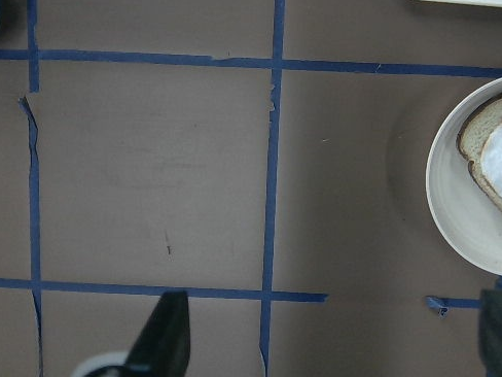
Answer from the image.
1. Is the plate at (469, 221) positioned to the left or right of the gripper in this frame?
right
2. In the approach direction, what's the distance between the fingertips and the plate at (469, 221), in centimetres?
31.4 centimetres
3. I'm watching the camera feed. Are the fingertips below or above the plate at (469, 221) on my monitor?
below
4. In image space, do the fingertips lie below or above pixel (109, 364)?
above
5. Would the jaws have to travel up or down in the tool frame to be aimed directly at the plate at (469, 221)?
down
